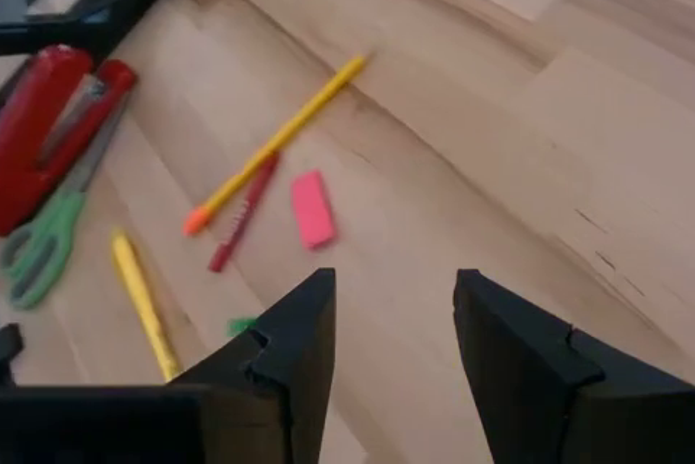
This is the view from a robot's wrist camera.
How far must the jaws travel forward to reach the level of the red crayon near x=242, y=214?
19.2cm
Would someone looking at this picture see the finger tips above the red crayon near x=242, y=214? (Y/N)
N
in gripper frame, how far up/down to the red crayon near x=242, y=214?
5.7cm down
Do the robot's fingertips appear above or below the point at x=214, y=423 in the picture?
above
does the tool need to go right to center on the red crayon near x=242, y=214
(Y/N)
N
